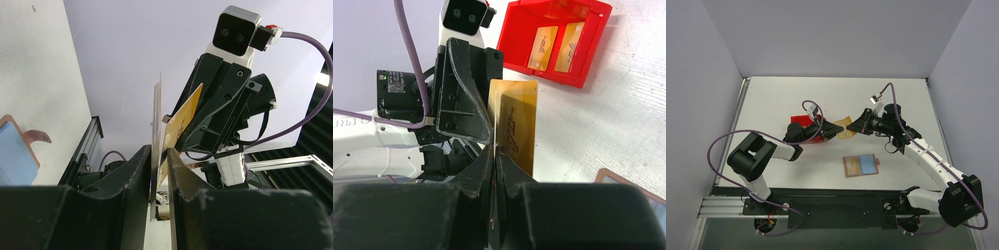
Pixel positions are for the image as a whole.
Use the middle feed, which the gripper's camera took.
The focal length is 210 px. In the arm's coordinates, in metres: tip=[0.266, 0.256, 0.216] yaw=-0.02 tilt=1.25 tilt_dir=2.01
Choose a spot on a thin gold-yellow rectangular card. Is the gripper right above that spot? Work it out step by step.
Thin gold-yellow rectangular card: pixel (519, 128)
Spot straight below the gripper: (621, 152)
Offset right in the image ~ 0.024 m (measured in the arm's xy plane; from this camera angle, the point appears left of the landing spot)
Offset up in the image ~ 0.013 m
Image right, in the arm's axes = (cos(yaw), sin(yaw)) = (cos(-0.02), sin(-0.02)) = (1.000, -0.020)
Image up, in the arm's axes = (-sin(yaw), cos(yaw)) = (0.020, 1.000)
Move = offset right * image right + offset up * image up = 0.024 * (1.000, -0.020) + 0.013 * (0.020, 1.000) = (0.024, 0.013) m
Goal = tip + move = (0.266, 0.256) + (0.024, 0.013) = (0.290, 0.269) m
Distance to move = sqrt(0.024**2 + 0.013**2) = 0.027 m
Lined up (within 0.02 m)? 0.027 >= 0.02, so no
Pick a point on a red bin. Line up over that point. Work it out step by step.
Red bin: pixel (515, 47)
Spot straight below the gripper: (621, 152)
Offset right in the image ~ -0.163 m
Offset up in the image ~ 0.211 m
Image right, in the arm's axes = (cos(yaw), sin(yaw)) = (cos(-0.02), sin(-0.02)) = (1.000, -0.020)
Image up, in the arm's axes = (-sin(yaw), cos(yaw)) = (0.020, 1.000)
Move = offset right * image right + offset up * image up = -0.163 * (1.000, -0.020) + 0.211 * (0.020, 1.000) = (-0.159, 0.214) m
Goal = tip + move = (0.266, 0.256) + (-0.159, 0.214) = (0.107, 0.470) m
Distance to move = sqrt((-0.159)**2 + 0.214**2) = 0.267 m
Lined up to begin with (within 0.02 m)? 0.267 >= 0.02, so no
